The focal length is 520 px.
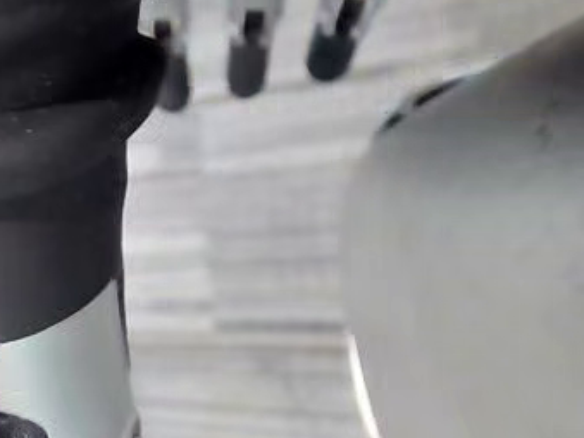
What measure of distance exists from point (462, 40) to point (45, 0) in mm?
549

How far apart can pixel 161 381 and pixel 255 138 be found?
315mm

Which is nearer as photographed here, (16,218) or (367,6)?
(16,218)

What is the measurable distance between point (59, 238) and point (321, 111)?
52.9 centimetres

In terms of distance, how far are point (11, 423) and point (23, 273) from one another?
28 millimetres

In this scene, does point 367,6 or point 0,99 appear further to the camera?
point 367,6

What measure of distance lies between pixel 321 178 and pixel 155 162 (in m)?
0.208

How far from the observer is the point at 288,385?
58.9cm

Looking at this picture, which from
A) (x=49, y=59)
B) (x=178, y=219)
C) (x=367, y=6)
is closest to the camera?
(x=49, y=59)

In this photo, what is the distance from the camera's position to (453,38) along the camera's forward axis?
53.5cm

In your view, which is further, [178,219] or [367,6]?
[178,219]

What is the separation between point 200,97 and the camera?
0.603 meters

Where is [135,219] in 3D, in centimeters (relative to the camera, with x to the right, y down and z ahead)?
(-19.8, 0.1, 63.5)

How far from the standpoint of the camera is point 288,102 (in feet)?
1.897

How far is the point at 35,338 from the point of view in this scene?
6.4 centimetres

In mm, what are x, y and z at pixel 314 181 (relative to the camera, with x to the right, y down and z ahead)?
(23, -42, 573)

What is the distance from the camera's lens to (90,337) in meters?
0.069

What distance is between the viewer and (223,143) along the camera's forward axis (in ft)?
1.961

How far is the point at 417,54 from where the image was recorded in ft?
1.782

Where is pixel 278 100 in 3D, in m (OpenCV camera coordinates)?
(-0.016, -0.135, 0.581)

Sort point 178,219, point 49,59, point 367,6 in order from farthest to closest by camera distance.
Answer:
point 178,219, point 367,6, point 49,59

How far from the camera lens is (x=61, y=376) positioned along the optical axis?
2.76 inches
